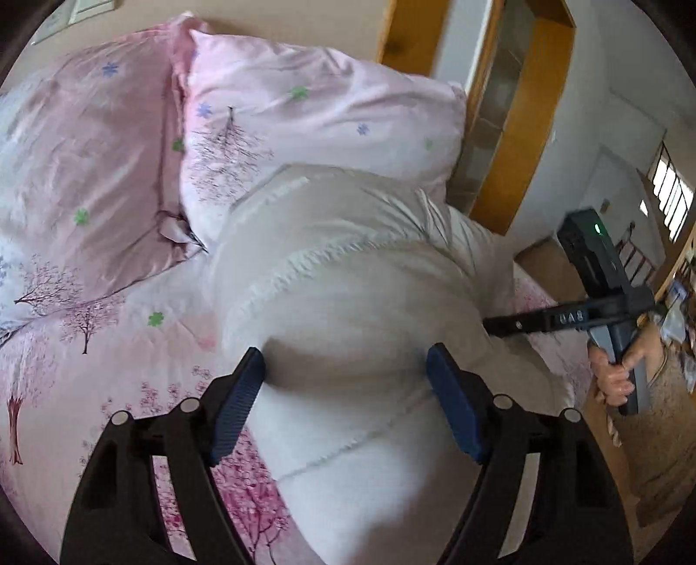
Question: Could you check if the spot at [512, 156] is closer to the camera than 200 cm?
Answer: yes

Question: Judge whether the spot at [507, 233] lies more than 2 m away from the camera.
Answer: no

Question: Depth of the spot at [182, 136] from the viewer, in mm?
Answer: 285 mm

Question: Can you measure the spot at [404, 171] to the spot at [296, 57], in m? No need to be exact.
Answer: 0.25 m

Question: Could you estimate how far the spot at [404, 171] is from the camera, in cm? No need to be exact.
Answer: 41 cm

